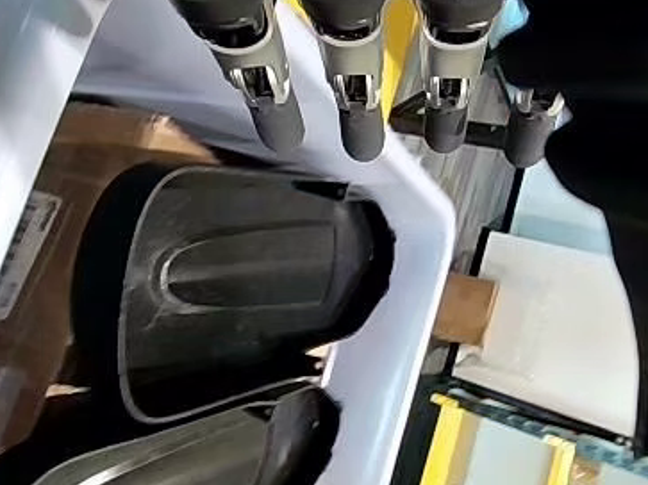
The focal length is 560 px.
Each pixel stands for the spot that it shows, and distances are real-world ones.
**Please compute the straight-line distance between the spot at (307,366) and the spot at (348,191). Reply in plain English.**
It comes to 0.142 m.

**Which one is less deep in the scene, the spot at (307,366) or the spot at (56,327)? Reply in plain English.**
the spot at (56,327)

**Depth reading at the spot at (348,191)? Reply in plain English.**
The depth is 0.451 m.

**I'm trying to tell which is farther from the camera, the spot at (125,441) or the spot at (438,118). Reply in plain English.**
The spot at (125,441) is the farther one.

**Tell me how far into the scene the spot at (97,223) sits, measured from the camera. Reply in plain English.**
Close to 0.288 m.

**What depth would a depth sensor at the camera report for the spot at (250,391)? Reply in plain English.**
Roughly 0.356 m.

